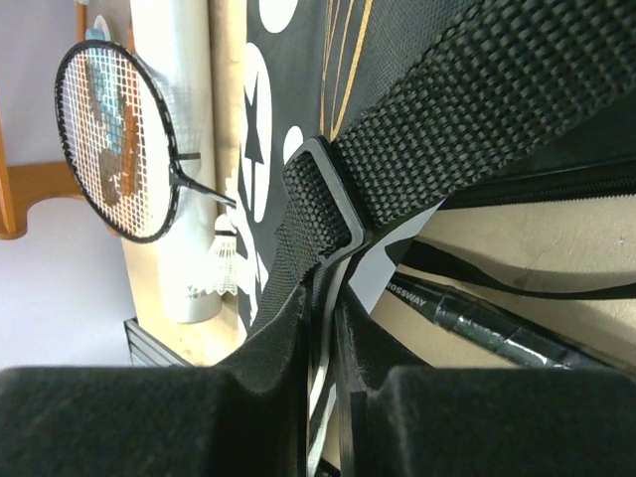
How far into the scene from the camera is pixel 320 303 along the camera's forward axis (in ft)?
0.418

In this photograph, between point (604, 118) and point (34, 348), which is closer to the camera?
point (604, 118)

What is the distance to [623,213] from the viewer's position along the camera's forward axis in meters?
0.197

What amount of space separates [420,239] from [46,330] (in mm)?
709

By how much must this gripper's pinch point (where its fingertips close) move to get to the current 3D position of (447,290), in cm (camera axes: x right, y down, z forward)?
(7.2, 1.2, 9.3)

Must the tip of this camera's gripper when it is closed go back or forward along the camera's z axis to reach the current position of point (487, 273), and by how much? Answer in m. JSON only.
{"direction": "forward", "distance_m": 0.106}

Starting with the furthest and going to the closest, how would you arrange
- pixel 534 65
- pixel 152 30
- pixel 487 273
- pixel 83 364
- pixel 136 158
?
pixel 83 364
pixel 136 158
pixel 152 30
pixel 487 273
pixel 534 65

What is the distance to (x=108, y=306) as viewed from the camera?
31.45 inches

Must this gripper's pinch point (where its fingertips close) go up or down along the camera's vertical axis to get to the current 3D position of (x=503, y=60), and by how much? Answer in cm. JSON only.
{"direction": "up", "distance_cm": 5.3}

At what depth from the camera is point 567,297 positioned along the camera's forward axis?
22.2 centimetres

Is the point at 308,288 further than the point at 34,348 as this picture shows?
No

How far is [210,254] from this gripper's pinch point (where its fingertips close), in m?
0.300

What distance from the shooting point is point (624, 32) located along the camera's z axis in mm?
75

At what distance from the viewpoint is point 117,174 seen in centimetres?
45.8

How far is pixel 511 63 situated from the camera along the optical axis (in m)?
0.085

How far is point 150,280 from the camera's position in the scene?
0.678 metres

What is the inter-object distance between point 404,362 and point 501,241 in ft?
0.615

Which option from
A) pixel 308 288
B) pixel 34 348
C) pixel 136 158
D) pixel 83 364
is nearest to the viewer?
pixel 308 288

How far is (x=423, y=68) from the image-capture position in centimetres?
9.6

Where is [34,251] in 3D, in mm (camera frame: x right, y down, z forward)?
(-457, 22, 699)

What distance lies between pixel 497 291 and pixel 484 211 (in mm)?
47

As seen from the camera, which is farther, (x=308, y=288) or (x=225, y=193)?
(x=225, y=193)

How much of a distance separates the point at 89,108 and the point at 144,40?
12.8 centimetres

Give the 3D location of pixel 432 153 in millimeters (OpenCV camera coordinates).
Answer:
(27, -20, 100)

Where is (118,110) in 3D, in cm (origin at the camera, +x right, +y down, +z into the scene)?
(-19.3, -12.4, 42.2)

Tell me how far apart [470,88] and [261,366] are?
0.071 meters

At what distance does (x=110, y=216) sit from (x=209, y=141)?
162mm
